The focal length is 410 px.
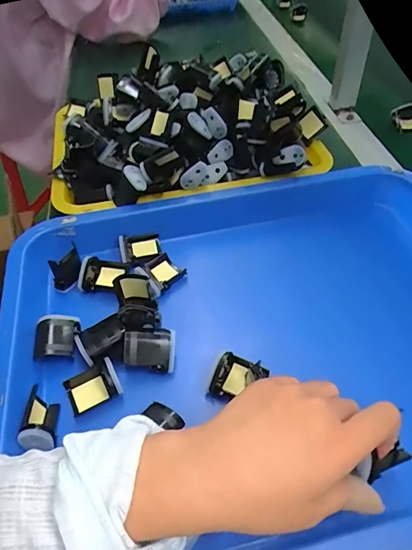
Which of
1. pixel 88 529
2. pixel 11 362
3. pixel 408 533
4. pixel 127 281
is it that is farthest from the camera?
pixel 127 281

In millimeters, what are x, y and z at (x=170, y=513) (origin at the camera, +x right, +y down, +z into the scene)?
(-17, 113, 196)

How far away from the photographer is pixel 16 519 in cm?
19.6

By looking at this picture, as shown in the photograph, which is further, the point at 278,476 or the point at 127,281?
the point at 127,281

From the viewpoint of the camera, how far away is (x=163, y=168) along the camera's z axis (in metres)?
0.435

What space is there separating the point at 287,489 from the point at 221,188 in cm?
32.2

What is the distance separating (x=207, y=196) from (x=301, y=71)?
0.419 meters

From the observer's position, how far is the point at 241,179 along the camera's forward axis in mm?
462

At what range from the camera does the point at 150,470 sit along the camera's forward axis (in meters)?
0.200

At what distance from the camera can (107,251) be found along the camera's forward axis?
44.9 centimetres

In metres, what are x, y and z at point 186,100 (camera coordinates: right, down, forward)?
(-0.023, -0.205, 0.487)

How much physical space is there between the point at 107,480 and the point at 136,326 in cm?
16.3

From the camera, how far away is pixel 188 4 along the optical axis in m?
0.938

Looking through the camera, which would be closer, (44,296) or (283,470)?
(283,470)

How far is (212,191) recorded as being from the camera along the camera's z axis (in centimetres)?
45.3

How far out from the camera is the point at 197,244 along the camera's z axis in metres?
0.454

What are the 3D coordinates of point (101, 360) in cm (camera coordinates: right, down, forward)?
(-8.5, 6.9, 33.4)

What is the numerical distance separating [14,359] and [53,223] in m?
0.154

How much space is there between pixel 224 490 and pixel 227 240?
0.970ft

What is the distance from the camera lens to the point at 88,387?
0.343m

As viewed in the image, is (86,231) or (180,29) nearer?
(86,231)

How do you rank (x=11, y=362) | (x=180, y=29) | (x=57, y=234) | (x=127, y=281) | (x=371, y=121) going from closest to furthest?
(x=11, y=362) < (x=127, y=281) < (x=57, y=234) < (x=371, y=121) < (x=180, y=29)

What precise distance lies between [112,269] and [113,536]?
0.269 m
